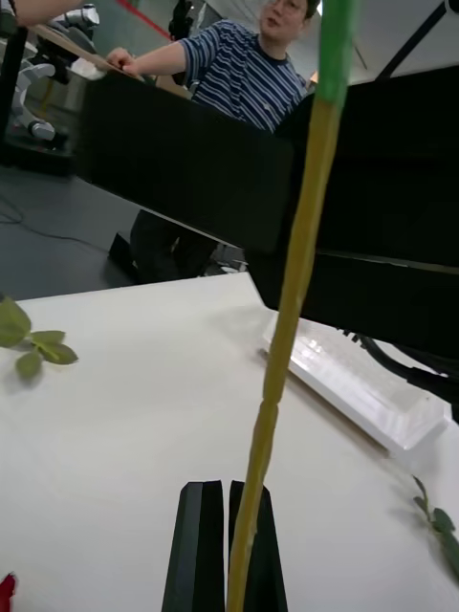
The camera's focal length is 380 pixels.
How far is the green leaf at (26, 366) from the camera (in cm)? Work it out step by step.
Actual size ≈ 3.1 cm
Endpoints: (18, 372), (40, 358)
Apparent size = √((40 − 18)² + (372 − 358)²) = 26 px
Distance = focal length × actual size ÷ apparent size = 380 × 3.1 ÷ 26 = 45.3 cm
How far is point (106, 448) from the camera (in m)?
0.402
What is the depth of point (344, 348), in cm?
91.7
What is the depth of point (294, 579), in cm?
37.8
